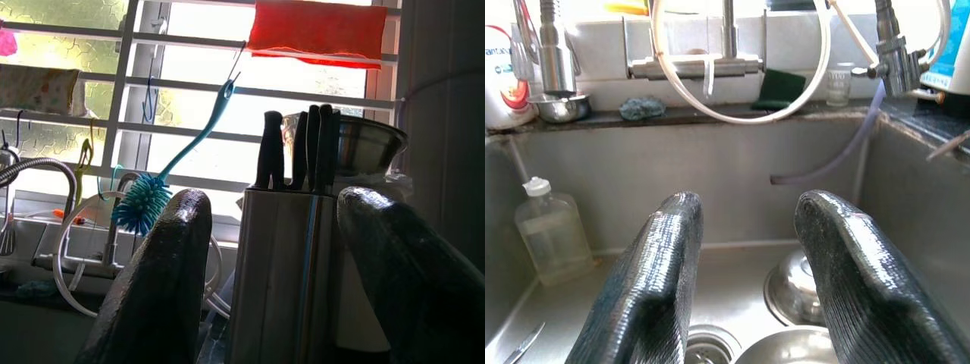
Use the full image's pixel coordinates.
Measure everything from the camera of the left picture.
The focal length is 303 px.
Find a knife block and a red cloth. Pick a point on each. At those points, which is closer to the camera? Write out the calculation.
Knife block: pixel (280, 265), depth ≈ 32.5 cm
Red cloth: pixel (318, 31), depth ≈ 66.4 cm
Depths: 32.5 < 66.4
Closer to the camera: knife block
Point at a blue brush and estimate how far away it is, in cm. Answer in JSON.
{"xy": [145, 206], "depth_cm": 43.5}
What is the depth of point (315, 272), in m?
0.32
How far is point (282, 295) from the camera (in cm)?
31.8
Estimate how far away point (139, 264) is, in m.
0.06
